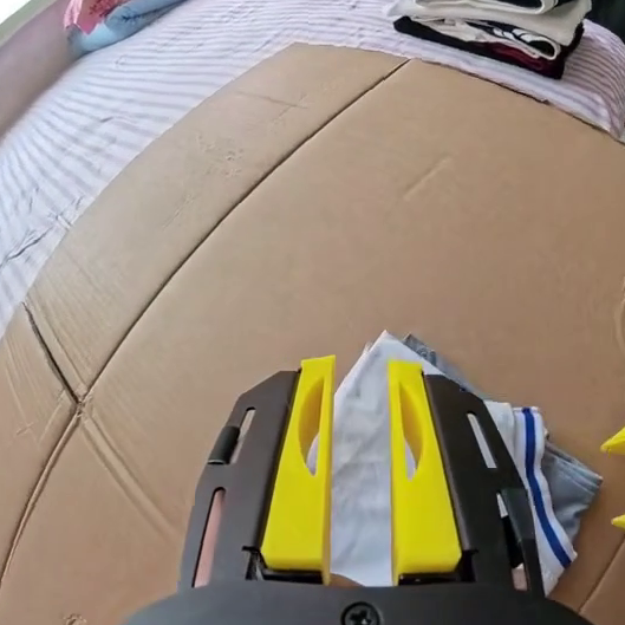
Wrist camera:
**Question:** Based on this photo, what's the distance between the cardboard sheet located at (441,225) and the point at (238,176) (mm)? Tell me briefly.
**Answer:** Somewhere around 248 millimetres.

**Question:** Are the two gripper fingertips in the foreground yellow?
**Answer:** Yes, both of the gripper's fingertips are yellow.

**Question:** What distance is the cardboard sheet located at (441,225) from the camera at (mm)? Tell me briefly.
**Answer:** The cardboard sheet located at (441,225) sits about 303 millimetres away.

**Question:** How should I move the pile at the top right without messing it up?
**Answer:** Support it from underneath and keep it level

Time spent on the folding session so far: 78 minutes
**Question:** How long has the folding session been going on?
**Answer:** The folding session has been going on for 78 minutes.

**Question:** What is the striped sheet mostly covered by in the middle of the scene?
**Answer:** A big piece of brown cardboard

